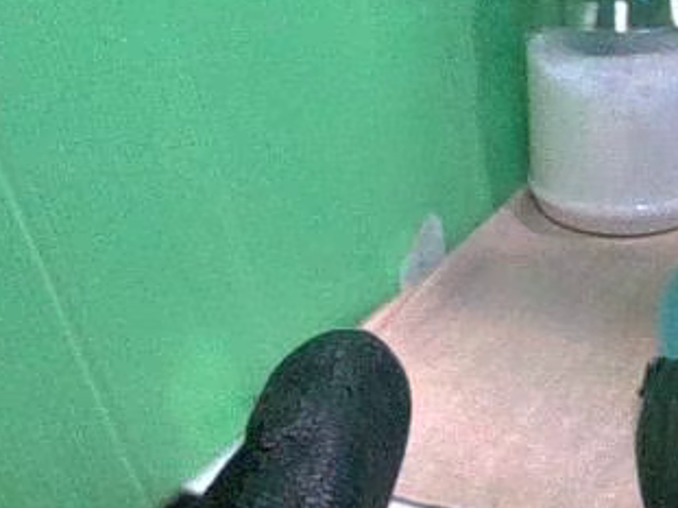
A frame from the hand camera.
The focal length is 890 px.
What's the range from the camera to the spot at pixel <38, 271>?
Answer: 27.3 cm
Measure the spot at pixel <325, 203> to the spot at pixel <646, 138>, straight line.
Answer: 17.1 cm
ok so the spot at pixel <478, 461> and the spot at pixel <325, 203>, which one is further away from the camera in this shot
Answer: The spot at pixel <325, 203>
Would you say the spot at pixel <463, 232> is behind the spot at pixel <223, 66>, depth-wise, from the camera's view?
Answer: Yes
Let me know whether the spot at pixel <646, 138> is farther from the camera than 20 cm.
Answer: Yes
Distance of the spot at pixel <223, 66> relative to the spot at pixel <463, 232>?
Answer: 18.7 cm
